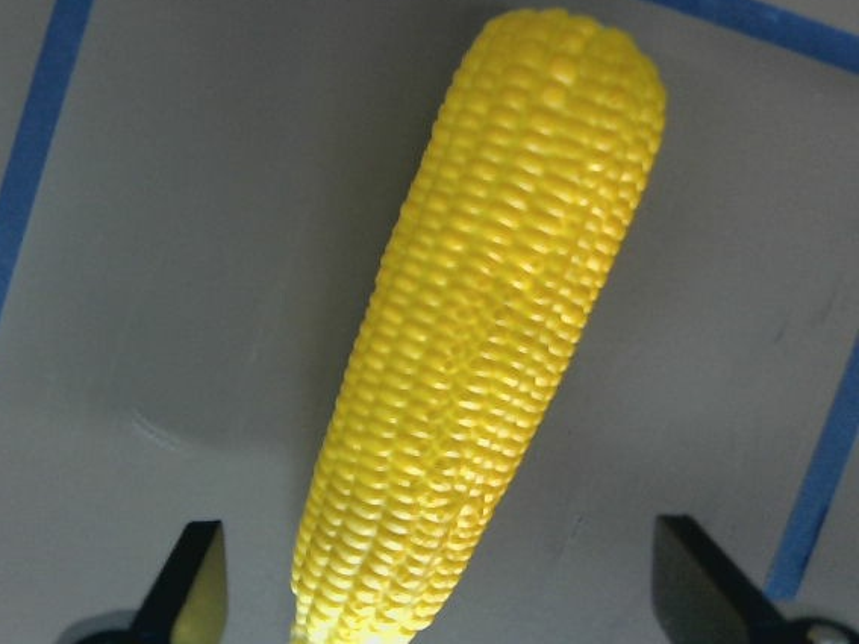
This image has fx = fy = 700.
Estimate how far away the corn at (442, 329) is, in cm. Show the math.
Physical size ≈ 4.7 cm
Edges: (370, 301), (560, 377)
Size in pixels = √((560 − 370)² + (377 − 301)²) = 205 px
Depth = focal length × physical size / size in pixels = 700 × 4.7 / 205 = 16.0 cm
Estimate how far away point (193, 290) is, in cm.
19.2
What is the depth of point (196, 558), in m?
0.13
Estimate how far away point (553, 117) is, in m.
0.15
